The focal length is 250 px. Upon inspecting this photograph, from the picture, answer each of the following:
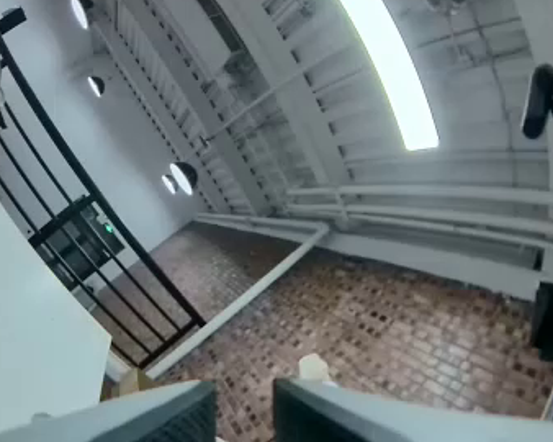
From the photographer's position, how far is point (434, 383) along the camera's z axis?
96.2 cm

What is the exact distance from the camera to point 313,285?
2012mm

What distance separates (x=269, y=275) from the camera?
2.134 meters

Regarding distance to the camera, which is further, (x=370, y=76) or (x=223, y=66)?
(x=223, y=66)

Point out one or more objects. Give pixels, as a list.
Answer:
- black railing [85,256]

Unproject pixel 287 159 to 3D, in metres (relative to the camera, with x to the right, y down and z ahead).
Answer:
(0.131, -0.714, 2.900)

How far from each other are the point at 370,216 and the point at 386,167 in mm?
453

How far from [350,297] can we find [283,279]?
2.368ft

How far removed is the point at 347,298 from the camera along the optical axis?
172.1 centimetres

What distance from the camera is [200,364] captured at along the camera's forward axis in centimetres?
168.4

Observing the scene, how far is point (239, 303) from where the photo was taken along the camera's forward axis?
77.85 inches

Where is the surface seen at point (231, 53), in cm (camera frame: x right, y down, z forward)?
(-35.5, -155.5, 207.4)

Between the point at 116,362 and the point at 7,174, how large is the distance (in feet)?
15.948

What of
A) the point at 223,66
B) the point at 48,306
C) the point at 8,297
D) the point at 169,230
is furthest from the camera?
the point at 169,230

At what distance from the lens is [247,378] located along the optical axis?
142.0 cm

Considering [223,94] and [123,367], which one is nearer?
[123,367]

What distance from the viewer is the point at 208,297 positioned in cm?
254.9

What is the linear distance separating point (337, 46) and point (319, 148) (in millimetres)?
843
